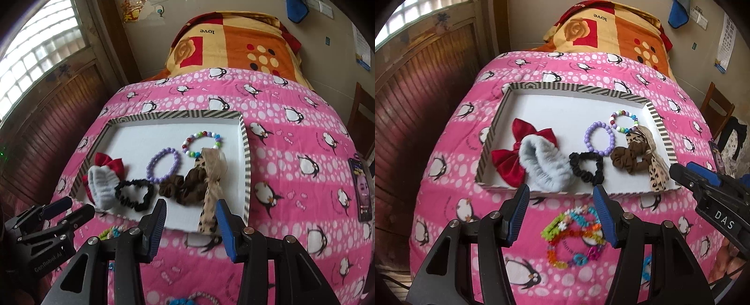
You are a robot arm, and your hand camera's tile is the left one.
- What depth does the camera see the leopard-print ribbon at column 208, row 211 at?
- Roughly 17.1 centimetres from the viewpoint.
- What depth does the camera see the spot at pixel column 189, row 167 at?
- Roughly 24.8 centimetres from the viewpoint.
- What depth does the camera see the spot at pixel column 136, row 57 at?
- Roughly 60.1 centimetres from the viewpoint.
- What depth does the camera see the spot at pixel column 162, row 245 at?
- Roughly 18.5 centimetres from the viewpoint.
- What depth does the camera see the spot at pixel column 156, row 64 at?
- Roughly 63.7 centimetres from the viewpoint.
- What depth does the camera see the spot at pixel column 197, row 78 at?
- Roughly 37.7 centimetres from the viewpoint.
